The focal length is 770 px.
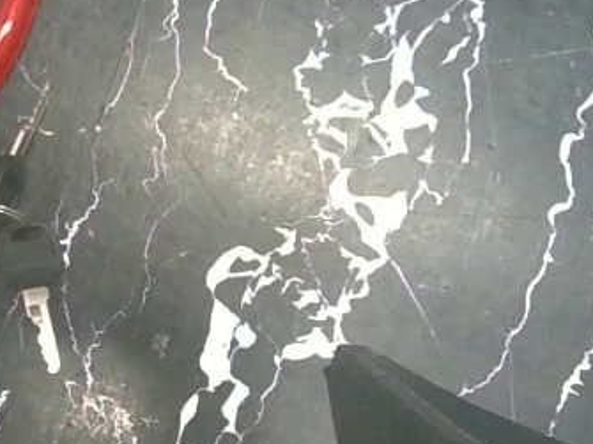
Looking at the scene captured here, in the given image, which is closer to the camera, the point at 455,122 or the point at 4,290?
the point at 4,290

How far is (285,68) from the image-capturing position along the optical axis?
0.27m

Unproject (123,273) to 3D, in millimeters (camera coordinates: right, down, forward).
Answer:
(-61, 18, 263)

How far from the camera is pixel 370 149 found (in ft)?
0.91

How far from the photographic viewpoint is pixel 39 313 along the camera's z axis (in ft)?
0.84

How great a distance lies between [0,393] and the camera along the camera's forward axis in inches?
10.08

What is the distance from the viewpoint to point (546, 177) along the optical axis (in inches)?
11.29

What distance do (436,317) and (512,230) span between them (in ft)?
0.13

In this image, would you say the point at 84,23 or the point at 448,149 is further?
the point at 448,149

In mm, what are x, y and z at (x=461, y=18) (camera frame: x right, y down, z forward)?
(53, -69, 282)

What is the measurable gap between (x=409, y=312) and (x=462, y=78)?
82 mm

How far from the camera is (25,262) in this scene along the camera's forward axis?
0.829 ft

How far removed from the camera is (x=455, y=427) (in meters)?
0.10

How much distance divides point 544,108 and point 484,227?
0.147 feet

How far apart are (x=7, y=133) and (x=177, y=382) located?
0.11 m

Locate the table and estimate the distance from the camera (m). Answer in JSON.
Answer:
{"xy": [443, 45], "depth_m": 0.281}

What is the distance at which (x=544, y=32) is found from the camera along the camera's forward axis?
0.940 ft
